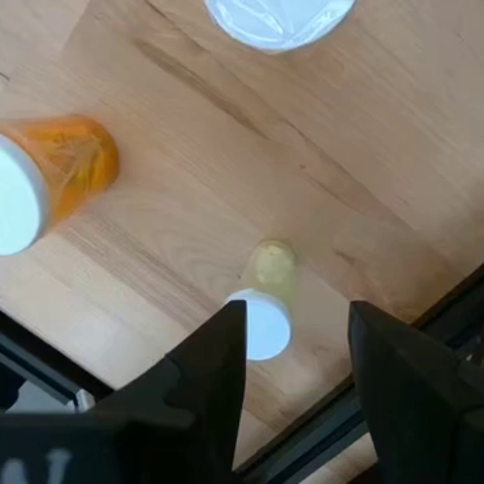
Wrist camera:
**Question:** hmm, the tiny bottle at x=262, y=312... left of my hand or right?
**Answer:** left

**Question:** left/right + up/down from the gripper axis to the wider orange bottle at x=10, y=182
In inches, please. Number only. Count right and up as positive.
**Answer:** (-3.6, 1.0)

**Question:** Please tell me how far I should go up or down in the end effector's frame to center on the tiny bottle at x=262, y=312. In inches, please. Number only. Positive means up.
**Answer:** -0.8

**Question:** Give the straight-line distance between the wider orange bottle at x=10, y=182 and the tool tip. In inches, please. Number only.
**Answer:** 4.1

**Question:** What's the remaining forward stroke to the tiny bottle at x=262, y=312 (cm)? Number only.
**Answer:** 3.8

